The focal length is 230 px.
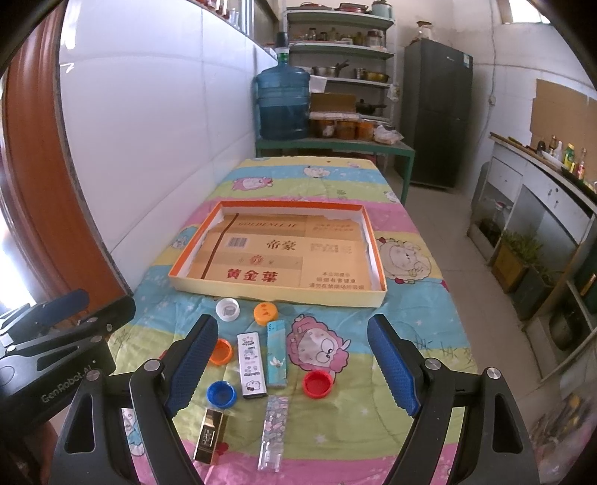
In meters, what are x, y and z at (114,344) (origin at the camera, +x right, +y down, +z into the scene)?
(-0.251, 0.124, 0.231)

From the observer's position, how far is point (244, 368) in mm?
219

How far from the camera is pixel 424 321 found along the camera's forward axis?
264 millimetres

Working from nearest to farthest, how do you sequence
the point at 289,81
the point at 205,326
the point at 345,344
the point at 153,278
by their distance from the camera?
1. the point at 205,326
2. the point at 345,344
3. the point at 153,278
4. the point at 289,81

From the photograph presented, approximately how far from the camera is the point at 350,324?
26.8 centimetres

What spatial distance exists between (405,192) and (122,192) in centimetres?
124.0

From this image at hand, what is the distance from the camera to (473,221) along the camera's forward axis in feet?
4.033

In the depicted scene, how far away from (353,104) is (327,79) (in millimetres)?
938

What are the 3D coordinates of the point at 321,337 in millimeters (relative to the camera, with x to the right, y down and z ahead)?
(32, 96, 255)

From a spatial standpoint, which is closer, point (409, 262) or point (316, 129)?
point (409, 262)

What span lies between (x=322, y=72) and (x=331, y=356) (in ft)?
7.245

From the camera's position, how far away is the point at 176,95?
359mm

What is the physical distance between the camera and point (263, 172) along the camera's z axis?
2.257 ft

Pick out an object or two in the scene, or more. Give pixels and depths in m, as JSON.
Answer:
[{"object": "shallow red cap", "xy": [317, 383], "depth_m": 0.212}, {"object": "empty tray", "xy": [377, 299], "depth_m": 0.275}, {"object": "worktop", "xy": [410, 317], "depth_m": 0.271}]

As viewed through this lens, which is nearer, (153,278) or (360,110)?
(153,278)

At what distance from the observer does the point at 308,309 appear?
0.285m

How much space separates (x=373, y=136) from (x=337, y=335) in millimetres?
1104

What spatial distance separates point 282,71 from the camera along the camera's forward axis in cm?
82.1
